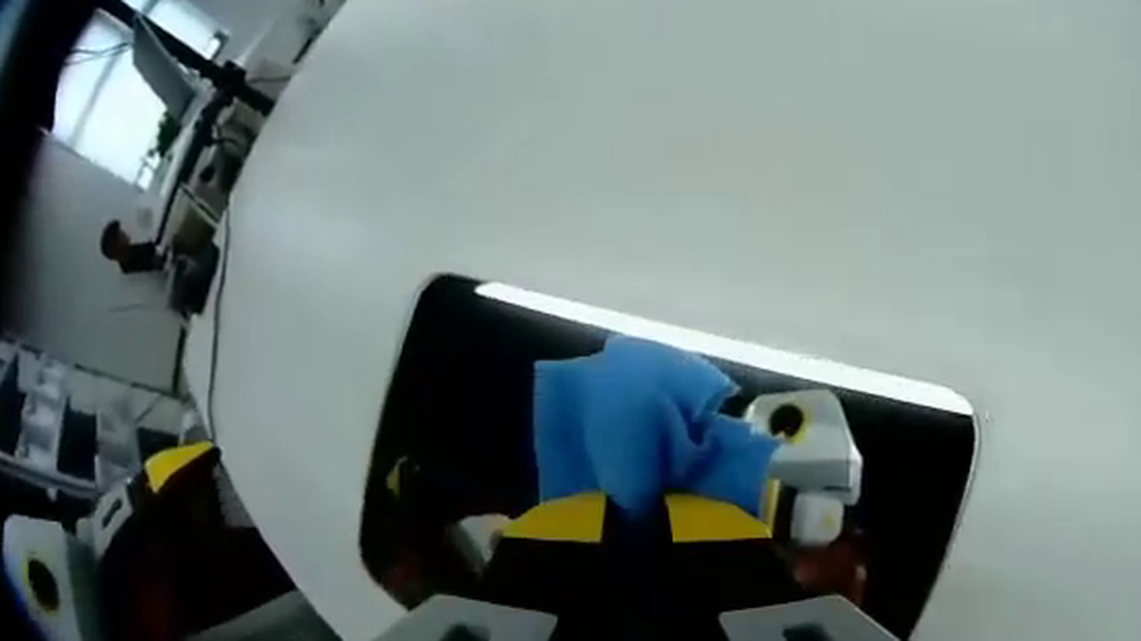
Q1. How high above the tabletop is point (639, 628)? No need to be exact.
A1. 4 centimetres.

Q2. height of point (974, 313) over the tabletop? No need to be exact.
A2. 0 centimetres.

